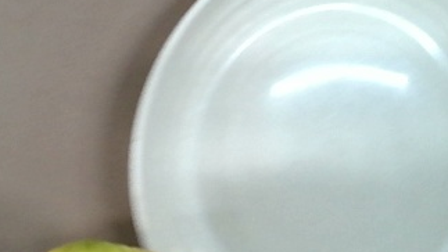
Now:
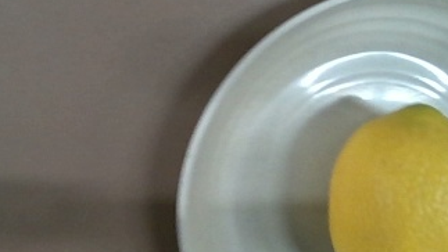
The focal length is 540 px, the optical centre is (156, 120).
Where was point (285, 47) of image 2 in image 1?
[221, 13]
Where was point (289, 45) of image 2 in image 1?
[225, 9]
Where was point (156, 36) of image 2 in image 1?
[87, 24]
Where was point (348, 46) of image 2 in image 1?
[290, 6]
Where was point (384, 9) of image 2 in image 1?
out of view
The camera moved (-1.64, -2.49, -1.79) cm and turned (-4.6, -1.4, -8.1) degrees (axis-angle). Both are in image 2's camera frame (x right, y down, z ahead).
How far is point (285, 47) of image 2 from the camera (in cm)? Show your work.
In image 1: (221, 13)
Lens distortion: small
Corrected for the turn = (221, 13) rotated by (4.6, 1.4, 8.1) degrees = (254, -22)
Shift in y = -22 - 47 = -69 px
Pixels from centre = -22 - 120 = -142 px
Depth = (focal length * move down - pixels from centre * move ahead) / shift = (540 * (-2.49) - (-142) * (-1.79)) / (-69) = (-1344.6 - 254.18) / (-69) = -1598.78 / (-69) = 23.2 cm
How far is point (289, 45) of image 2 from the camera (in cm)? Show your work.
In image 1: (225, 9)
Lens distortion: small
Corrected for the turn = (225, 9) rotated by (4.6, 1.4, 8.1) degrees = (258, -25)
Shift in y = -25 - 45 = -70 px
Pixels from centre = -25 - 120 = -145 px
Depth = (focal length * move down - pixels from centre * move ahead) / shift = (540 * (-2.49) - (-145) * (-1.79)) / (-70) = (-1344.6 - 259.55) / (-70) = -1604.15 / (-70) = 22.9 cm
